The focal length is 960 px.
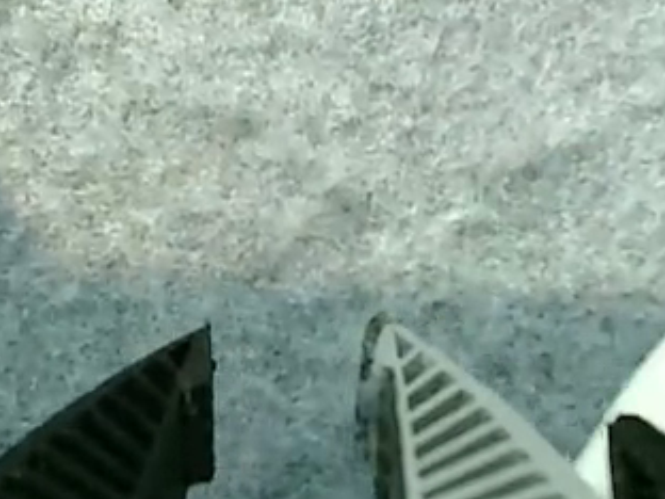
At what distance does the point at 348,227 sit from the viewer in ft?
0.436

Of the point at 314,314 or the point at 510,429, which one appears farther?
the point at 314,314

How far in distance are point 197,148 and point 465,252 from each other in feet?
0.131

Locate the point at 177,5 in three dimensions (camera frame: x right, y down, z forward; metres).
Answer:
(-0.022, -0.035, 0.135)

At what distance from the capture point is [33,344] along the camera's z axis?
5.30 inches

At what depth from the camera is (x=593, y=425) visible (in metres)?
0.132

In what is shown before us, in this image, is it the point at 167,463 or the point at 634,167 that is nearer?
the point at 167,463

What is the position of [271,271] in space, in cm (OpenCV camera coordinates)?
(-0.8, 0.3, 13.3)

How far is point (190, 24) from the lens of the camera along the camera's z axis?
0.135 m

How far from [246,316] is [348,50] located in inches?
1.57

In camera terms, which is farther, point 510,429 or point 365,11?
point 365,11

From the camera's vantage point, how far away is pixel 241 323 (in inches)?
5.25

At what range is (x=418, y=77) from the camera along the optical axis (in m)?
0.133

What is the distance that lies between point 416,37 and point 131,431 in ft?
0.217

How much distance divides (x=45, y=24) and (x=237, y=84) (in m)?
0.030

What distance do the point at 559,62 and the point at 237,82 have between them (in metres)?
0.044

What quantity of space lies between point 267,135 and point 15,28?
1.59 inches

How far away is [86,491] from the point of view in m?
0.095

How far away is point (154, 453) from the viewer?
102mm

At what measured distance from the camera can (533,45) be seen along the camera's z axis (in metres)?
0.133

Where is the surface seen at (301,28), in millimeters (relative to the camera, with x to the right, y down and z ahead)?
(-4, -31, 134)
